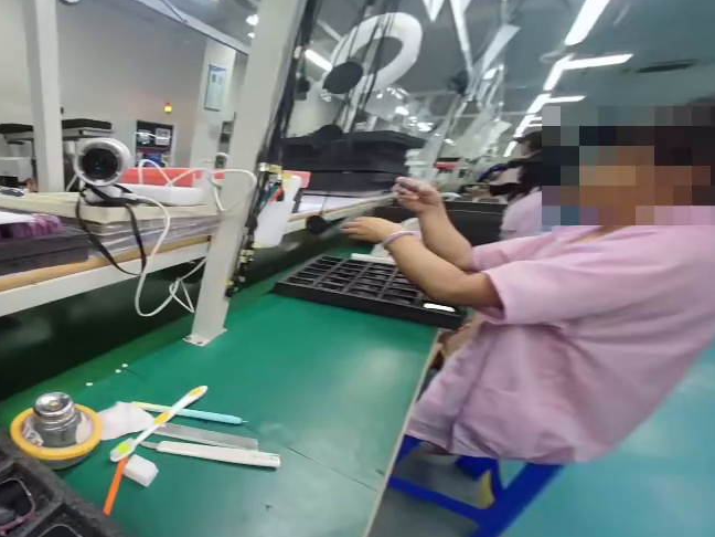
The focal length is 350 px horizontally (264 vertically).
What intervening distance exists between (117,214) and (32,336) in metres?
0.569

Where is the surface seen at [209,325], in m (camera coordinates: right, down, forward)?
(-0.208, 0.122, 0.610)

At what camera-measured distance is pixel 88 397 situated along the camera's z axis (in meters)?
0.363

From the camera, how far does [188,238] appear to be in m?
0.496

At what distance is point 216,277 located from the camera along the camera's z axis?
0.579 meters

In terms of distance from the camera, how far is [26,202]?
345mm

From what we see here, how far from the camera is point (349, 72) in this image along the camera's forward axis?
0.629m

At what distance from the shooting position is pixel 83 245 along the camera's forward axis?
0.298 metres

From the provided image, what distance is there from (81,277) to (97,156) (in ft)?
0.558

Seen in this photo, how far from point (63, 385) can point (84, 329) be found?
46.7 cm

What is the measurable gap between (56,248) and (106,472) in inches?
12.07

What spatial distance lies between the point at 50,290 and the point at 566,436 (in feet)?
3.557

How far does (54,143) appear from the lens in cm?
58.0

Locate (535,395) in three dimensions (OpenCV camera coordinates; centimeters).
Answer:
(32.0, 34.9, 102.8)

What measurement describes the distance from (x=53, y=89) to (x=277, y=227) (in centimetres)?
55.2

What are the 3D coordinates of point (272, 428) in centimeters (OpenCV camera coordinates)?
(-7.0, 24.6, 42.8)

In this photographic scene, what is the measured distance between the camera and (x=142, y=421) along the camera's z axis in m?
0.346

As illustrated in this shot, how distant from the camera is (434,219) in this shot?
123.3 centimetres
